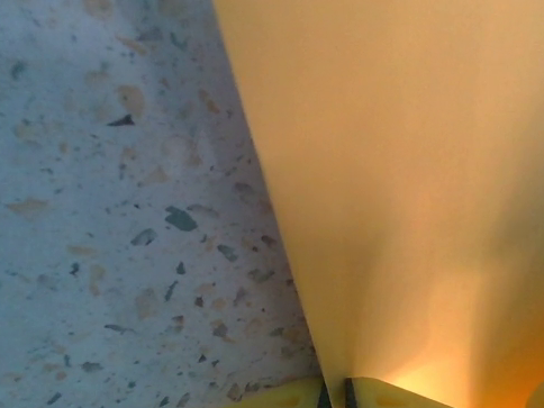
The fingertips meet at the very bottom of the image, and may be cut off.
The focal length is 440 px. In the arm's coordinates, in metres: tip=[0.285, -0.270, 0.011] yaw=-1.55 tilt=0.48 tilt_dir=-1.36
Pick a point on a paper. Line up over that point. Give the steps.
Paper: at (455, 193)
Spot straight below the gripper: (337, 398)
Gap right in the picture ≈ 0.026 m
Gap up in the picture ≈ 0.042 m
Picture right, in the arm's axes = (cos(yaw), sin(yaw)) = (cos(-1.55), sin(-1.55)) = (0.021, -1.000)
Picture up, in the arm's axes = (-sin(yaw), cos(yaw)) = (1.000, 0.021)
Move = gap right × picture right + gap up × picture up = 0.026 × (0.021, -1.000) + 0.042 × (1.000, 0.021) = (0.043, -0.025) m
Goal = tip + move = (0.285, -0.270) + (0.043, -0.025) = (0.328, -0.295) m
Distance to move = √(0.043² + (-0.025)²) = 0.050 m
Lined up before the move (within 0.02 m)? 0.050 ≥ 0.02, so no
